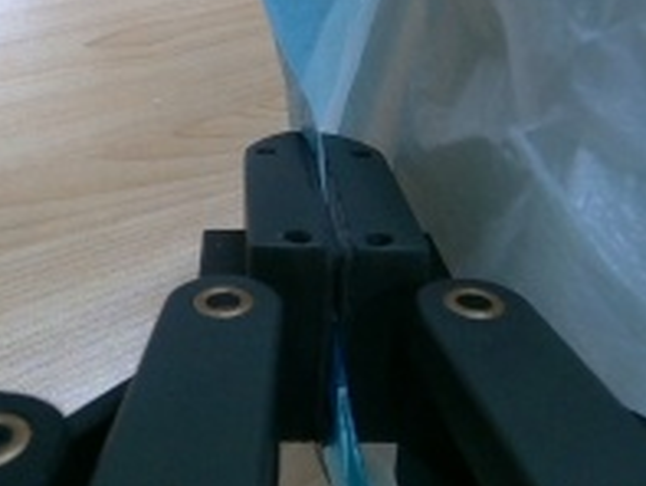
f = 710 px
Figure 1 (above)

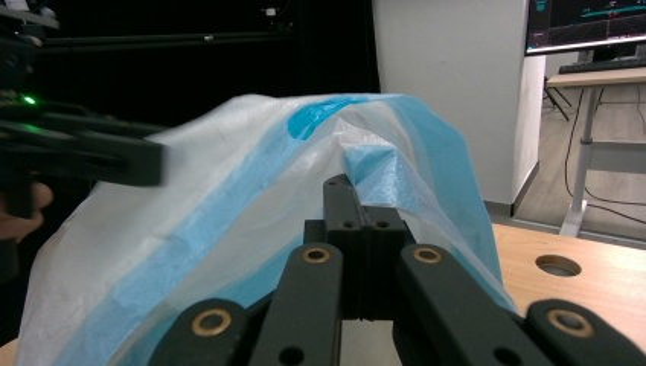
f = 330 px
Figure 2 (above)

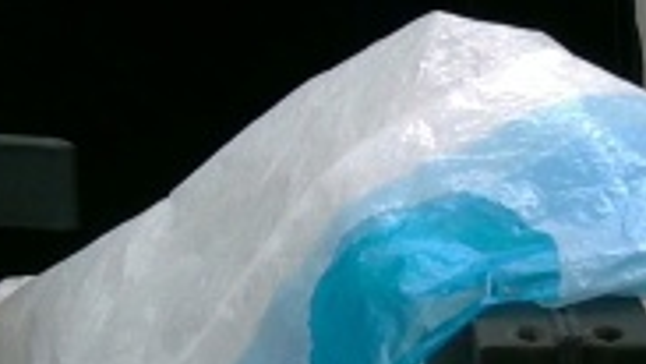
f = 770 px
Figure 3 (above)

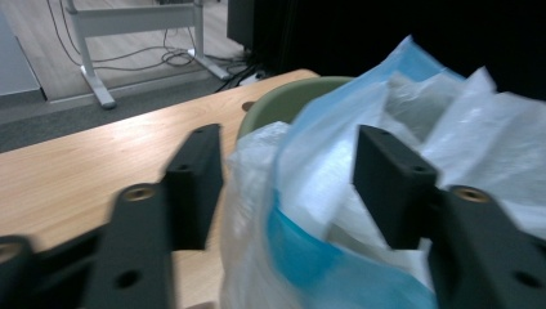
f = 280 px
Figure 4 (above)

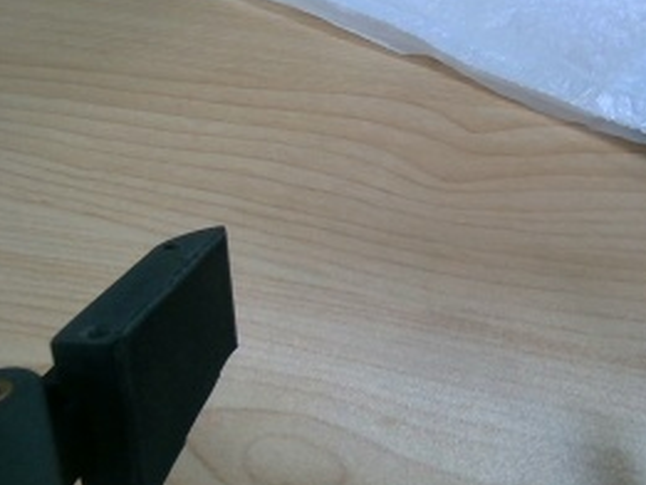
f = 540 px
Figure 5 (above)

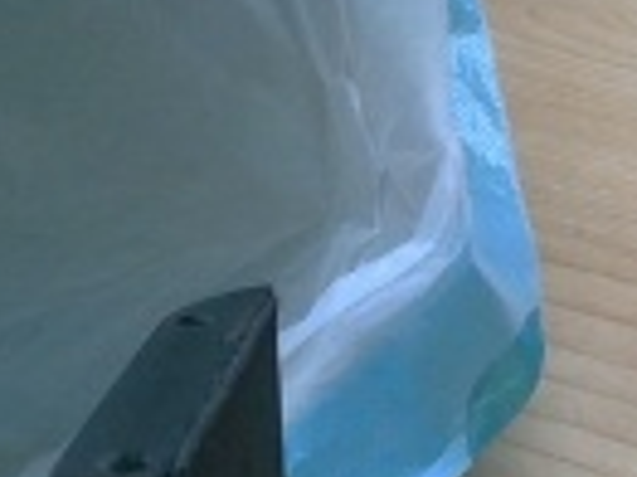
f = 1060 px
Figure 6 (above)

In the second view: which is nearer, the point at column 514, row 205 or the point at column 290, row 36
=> point at column 290, row 36
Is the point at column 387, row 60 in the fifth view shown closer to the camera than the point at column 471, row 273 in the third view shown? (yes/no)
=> No.
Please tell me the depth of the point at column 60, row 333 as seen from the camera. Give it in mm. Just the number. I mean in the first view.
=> 201
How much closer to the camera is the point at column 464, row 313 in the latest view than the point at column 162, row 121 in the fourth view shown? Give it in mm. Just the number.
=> 334
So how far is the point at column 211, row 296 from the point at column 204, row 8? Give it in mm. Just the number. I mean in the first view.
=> 257
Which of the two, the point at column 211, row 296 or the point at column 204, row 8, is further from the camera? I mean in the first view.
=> point at column 204, row 8
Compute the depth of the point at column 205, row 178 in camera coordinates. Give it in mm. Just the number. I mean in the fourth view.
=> 85
